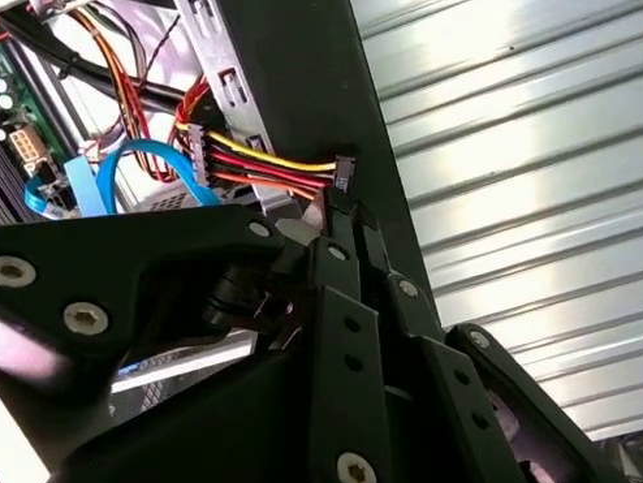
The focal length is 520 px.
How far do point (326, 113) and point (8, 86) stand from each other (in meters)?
0.237

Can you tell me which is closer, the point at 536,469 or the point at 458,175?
the point at 536,469

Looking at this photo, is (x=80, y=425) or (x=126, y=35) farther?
(x=126, y=35)

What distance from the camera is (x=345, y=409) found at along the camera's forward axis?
74 millimetres

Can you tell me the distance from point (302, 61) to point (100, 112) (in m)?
0.217

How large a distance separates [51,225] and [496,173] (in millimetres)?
328

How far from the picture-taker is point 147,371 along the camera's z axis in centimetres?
22.9

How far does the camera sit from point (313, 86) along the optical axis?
15.7 centimetres

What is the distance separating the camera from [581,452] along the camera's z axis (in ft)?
0.324

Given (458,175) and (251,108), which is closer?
(251,108)

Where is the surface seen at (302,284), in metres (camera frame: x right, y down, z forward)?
(-0.004, 0.009, 0.112)

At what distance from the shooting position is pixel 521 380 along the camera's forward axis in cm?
11.5

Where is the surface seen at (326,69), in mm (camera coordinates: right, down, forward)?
(1, -51, 154)

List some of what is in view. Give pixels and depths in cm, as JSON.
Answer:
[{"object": "black power plug", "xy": [341, 173], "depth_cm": 15.5}]

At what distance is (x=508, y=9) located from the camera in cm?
31.3

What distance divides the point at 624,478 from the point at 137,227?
0.102m

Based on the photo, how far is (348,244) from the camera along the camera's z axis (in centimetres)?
13.3

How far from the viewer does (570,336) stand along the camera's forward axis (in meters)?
0.433
